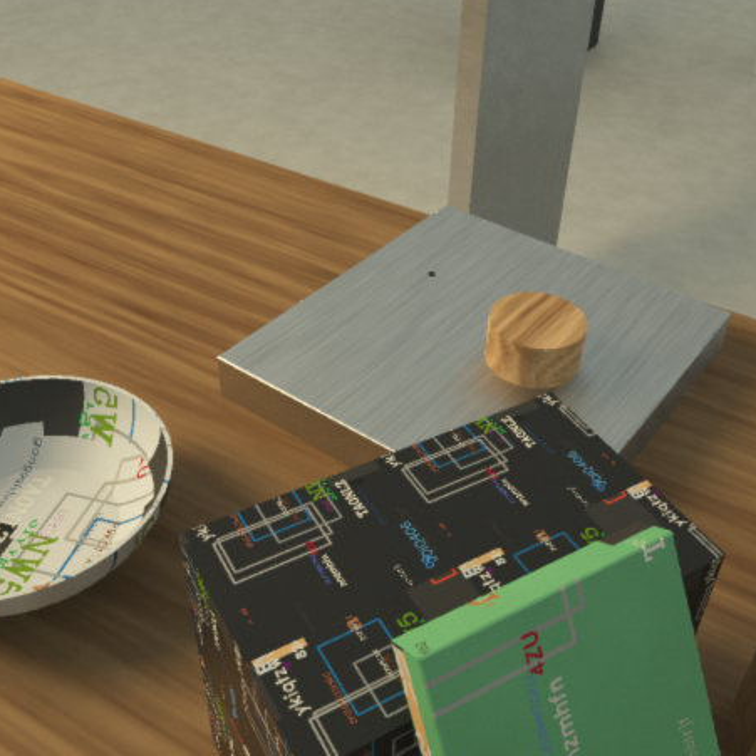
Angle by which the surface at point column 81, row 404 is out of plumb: 27 deg
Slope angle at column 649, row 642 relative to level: 57 deg
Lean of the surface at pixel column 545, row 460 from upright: 90 deg
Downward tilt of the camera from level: 39 deg
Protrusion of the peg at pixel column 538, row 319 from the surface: 2.2cm
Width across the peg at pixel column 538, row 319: 4.5cm
